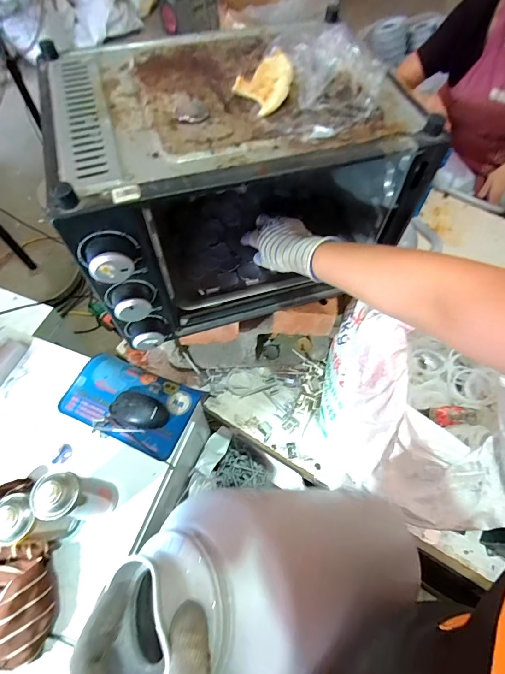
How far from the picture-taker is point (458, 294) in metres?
0.305

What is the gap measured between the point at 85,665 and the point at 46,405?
25.01 inches

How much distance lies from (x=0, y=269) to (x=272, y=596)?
7.299 feet

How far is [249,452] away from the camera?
107.4 cm

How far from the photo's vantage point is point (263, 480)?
1.043 metres

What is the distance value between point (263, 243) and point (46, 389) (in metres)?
0.574

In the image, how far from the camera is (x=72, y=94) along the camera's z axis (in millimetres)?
421

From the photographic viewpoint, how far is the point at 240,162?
1.228 feet

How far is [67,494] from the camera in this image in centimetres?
48.8

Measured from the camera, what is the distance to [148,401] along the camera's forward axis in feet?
2.373

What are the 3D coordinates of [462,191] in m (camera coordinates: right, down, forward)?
(0.731, -0.505, 1.229)

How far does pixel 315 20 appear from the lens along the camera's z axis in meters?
1.827

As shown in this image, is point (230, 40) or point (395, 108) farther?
point (230, 40)

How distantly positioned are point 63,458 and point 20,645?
281 millimetres

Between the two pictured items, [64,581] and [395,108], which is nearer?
[395,108]

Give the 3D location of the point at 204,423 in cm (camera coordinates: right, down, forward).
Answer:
(-13.7, 24.6, 100.6)

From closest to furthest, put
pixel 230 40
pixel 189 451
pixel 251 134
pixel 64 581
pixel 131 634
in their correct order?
pixel 131 634 → pixel 251 134 → pixel 230 40 → pixel 64 581 → pixel 189 451

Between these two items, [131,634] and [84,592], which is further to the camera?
[84,592]

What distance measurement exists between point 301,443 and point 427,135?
61.5cm

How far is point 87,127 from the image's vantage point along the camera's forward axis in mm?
387

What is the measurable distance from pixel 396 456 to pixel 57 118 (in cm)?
68.7

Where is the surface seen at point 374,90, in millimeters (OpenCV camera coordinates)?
(150, -303, 435)

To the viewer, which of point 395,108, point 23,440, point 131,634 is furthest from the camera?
point 23,440
